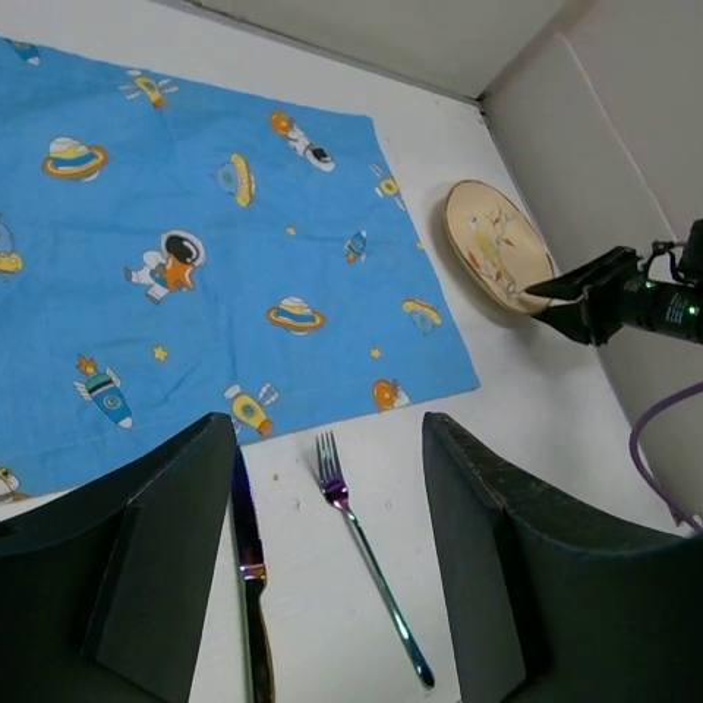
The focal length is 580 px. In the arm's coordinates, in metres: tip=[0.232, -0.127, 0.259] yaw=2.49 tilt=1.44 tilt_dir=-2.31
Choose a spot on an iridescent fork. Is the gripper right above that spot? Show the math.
Iridescent fork: pixel (334, 489)
Where the gripper would land: (88, 570)
Gap right in the image ≈ 0.170 m
Gap up in the image ≈ 0.079 m
Image right, in the arm's axes = (cos(yaw), sin(yaw)) = (cos(2.49), sin(2.49)) = (-0.795, 0.606)
Image up, in the arm's axes = (-sin(yaw), cos(yaw)) = (-0.606, -0.795)
Move = gap right · image right + gap up · image up = 0.170 · (-0.795, 0.606) + 0.079 · (-0.606, -0.795) = (-0.183, 0.040) m
Goal = tip + move = (0.232, -0.127) + (-0.183, 0.040) = (0.049, -0.087) m
Distance to move = √((-0.183)² + 0.040²) = 0.187 m
Lined up (within 0.02 m)? 0.187 ≥ 0.02, so no
